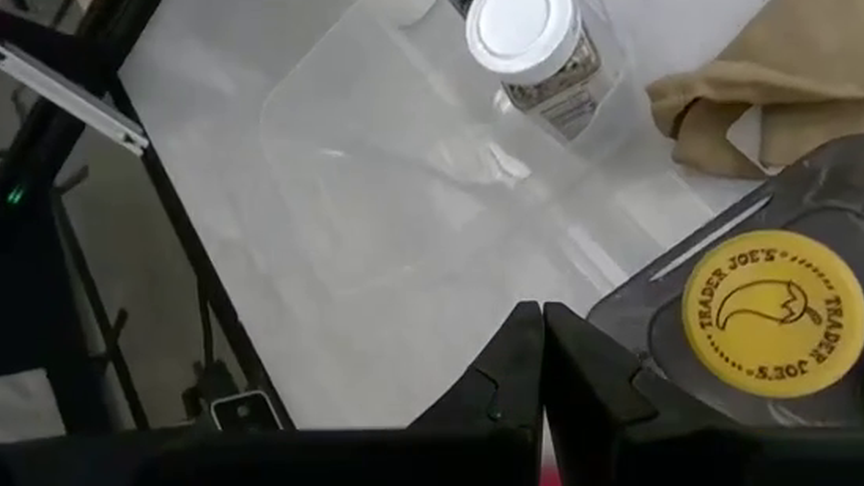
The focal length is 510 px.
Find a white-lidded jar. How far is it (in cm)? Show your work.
Location: (531, 44)
Edges: (504, 83), (581, 18)
Apparent span = sqrt((581 - 504)**2 + (83 - 18)**2) = 101 px
Physical span ~ 3.7 cm
Depth = focal length * physical span / apparent span = 510 * 3.7 / 101 = 18.7 cm
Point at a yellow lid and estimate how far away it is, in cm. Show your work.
Location: (776, 313)
Edges: (775, 231), (775, 397)
Apparent span = 397 - 231 = 166 px
Physical span ~ 4.8 cm
Depth = focal length * physical span / apparent span = 510 * 4.8 / 166 = 14.7 cm
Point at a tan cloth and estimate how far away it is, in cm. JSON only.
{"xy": [842, 58], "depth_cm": 22.3}
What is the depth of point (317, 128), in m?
0.40
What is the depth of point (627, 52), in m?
0.29
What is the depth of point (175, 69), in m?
0.50
